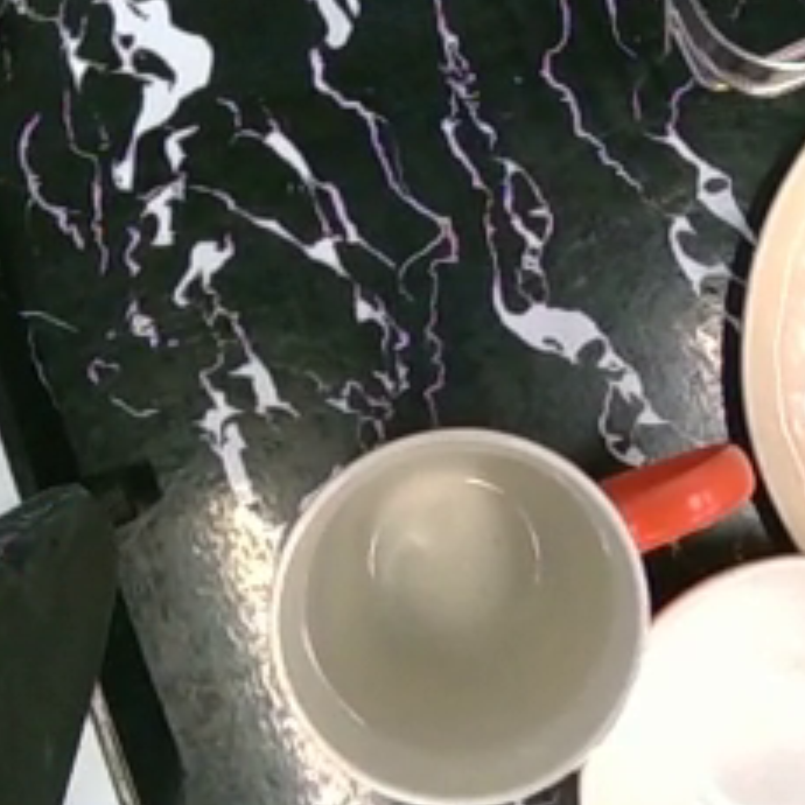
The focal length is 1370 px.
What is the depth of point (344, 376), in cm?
39.6
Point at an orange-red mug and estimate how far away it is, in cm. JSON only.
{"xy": [460, 614], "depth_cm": 31.9}
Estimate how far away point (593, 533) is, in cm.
30.3
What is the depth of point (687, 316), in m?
0.403
